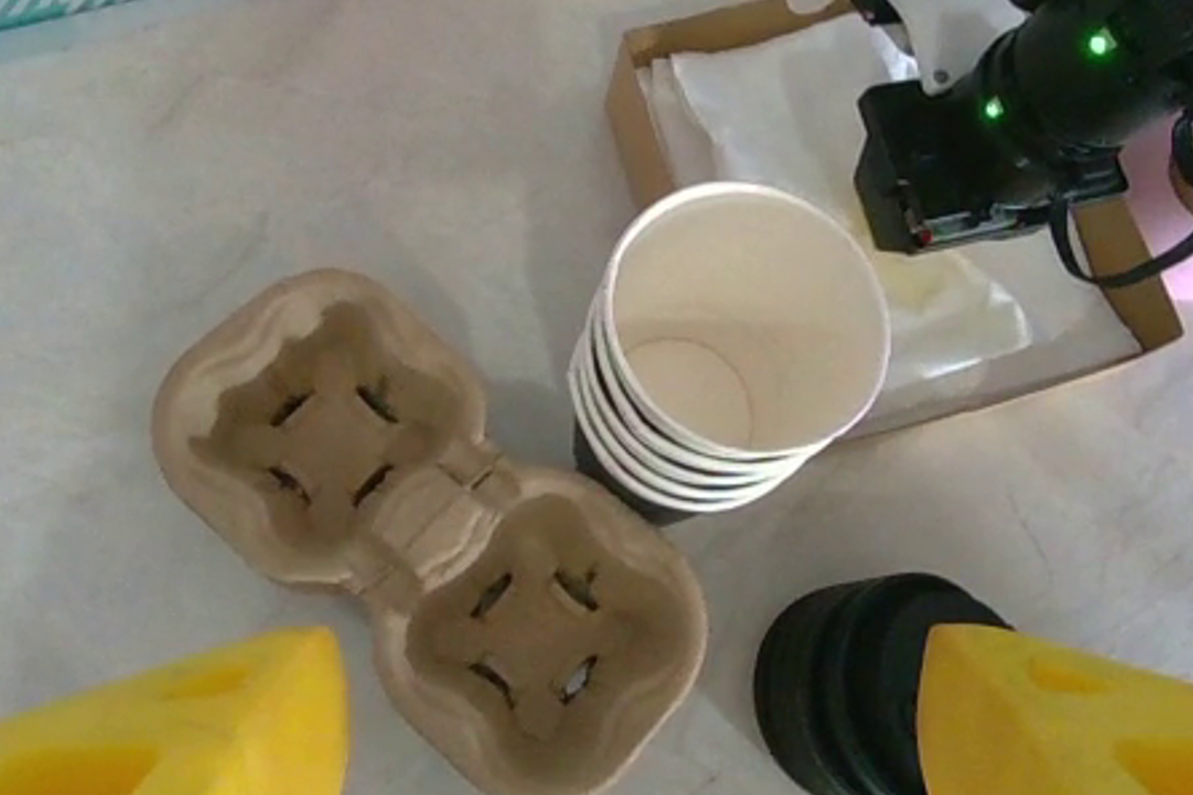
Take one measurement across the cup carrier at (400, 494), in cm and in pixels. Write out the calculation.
Real span ≈ 21.4 cm
Edges: (226, 322), (648, 740)
Apparent span = √((648 − 226)² + (740 − 322)²) = 594 px
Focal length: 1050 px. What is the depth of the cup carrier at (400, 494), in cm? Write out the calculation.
Depth = focal length × real span ÷ apparent span = 1050 × 21.4 ÷ 594 = 37.8 cm
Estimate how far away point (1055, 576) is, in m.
0.482
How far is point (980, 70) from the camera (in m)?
0.386
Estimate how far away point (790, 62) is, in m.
0.533
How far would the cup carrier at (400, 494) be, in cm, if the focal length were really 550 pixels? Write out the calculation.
Depth = focal length × real span ÷ apparent span = 550 × 21.4 ÷ 594 = 19.8 cm
